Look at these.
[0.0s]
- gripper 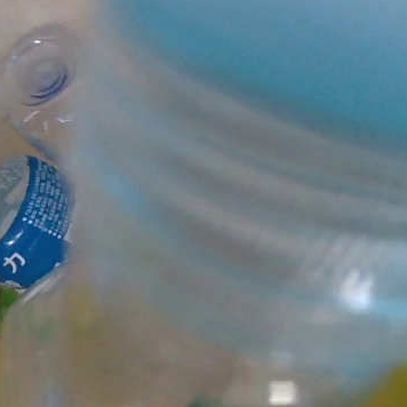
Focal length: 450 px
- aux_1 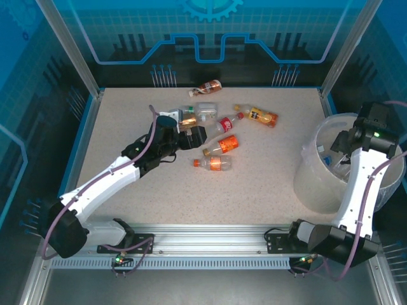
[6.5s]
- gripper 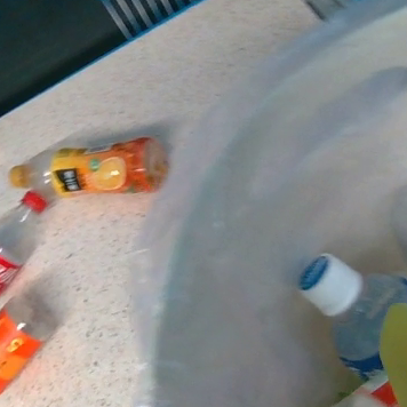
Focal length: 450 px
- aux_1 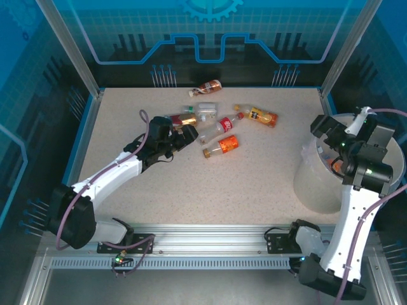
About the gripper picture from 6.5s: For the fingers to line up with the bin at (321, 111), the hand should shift 7.3cm right.
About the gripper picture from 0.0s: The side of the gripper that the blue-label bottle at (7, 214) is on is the left.
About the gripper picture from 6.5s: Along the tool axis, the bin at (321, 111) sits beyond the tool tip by 11.8cm.
